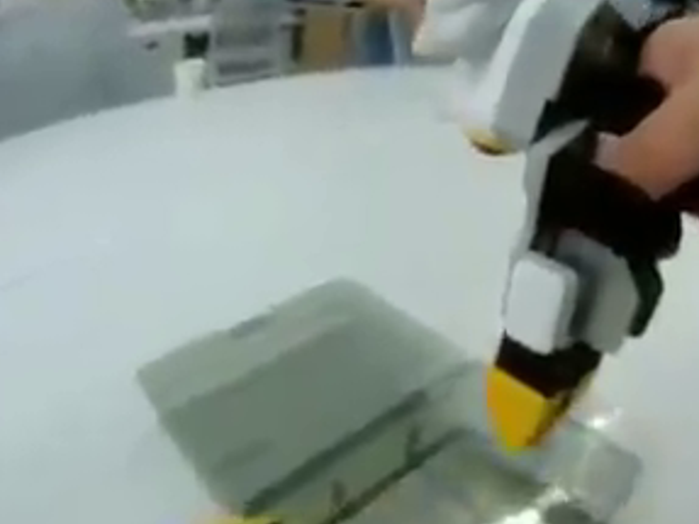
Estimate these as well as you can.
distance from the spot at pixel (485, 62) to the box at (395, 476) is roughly 21 centimetres
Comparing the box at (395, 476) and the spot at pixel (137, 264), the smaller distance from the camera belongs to the box at (395, 476).
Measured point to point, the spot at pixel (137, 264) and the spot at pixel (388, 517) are 34 centimetres apart.
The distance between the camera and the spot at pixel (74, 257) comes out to 48 centimetres.
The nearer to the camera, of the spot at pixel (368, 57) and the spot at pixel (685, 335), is the spot at pixel (685, 335).
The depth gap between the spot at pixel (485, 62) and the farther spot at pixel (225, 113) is 76 centimetres.
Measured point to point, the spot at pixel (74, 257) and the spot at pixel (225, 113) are 53 centimetres apart.
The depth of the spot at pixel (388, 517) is 25 centimetres.
